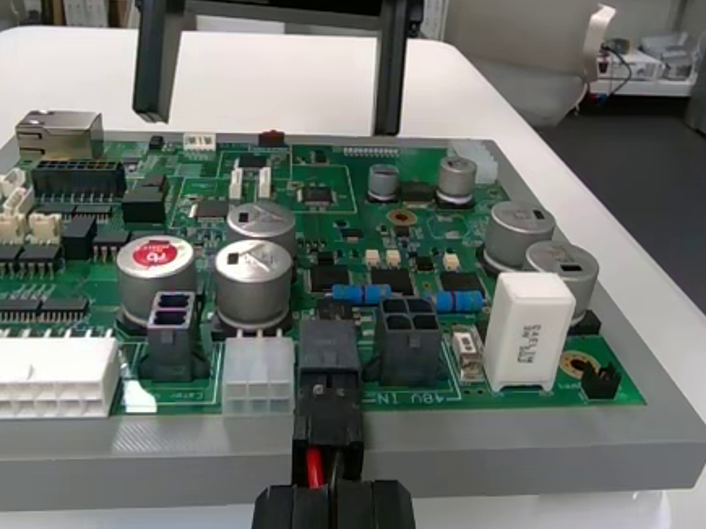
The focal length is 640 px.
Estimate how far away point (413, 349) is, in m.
0.133
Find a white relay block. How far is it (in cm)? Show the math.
Location: (528, 325)
Endpoints: (517, 385), (539, 273)
Size in pixels = sqrt((539 - 517)^2 + (385 - 273)^2) = 114 px
Actual size ≈ 2.5 cm
Distance = focal length * actual size / size in pixels = 640 * 2.5 / 114 = 14.0 cm
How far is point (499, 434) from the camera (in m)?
0.128
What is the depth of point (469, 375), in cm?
14.1
